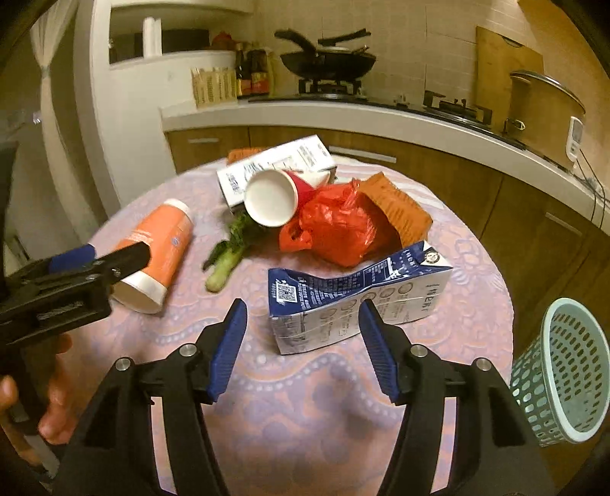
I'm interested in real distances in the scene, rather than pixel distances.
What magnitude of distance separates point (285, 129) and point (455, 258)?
43.7 cm

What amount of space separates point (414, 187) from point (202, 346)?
0.361 metres

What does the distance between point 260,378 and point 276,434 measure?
4.3 centimetres

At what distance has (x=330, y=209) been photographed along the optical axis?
20.2cm

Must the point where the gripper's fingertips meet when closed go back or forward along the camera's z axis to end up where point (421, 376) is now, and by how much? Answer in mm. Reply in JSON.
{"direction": "back", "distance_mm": 68}

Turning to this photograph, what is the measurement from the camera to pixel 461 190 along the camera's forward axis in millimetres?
383

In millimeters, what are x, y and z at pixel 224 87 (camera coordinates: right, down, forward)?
(-314, -628, 725)

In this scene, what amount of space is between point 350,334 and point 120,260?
0.163 meters

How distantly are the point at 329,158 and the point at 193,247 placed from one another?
0.610 ft

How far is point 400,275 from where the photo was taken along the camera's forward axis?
148 millimetres

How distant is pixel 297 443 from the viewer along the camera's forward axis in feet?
0.355

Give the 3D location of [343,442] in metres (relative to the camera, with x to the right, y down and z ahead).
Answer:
(0.024, 0.120, 0.107)

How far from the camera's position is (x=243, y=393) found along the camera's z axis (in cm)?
13.4

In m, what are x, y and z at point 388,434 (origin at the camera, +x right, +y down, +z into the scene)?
(0.053, 0.118, 0.107)

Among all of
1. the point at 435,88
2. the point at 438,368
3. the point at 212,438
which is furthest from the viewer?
the point at 435,88

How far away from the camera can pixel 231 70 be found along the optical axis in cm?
71.1

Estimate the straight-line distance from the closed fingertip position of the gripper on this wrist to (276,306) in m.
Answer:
0.018

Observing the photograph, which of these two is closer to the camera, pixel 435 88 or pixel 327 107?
pixel 327 107

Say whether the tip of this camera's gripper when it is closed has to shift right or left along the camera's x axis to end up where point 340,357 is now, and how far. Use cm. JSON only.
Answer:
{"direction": "right", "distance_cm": 2.5}

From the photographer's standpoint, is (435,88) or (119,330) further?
(435,88)

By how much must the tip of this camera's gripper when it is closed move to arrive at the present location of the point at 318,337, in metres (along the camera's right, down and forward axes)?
(0.008, 0.023, 0.020)

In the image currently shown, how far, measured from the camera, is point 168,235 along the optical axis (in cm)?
19.9

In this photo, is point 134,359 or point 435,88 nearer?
point 134,359

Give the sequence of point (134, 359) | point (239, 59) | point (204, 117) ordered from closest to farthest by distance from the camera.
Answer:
1. point (134, 359)
2. point (204, 117)
3. point (239, 59)

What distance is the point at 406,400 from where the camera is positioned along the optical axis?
0.198 feet

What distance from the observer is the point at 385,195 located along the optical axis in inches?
8.47

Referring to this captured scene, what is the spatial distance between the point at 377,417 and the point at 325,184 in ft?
0.694
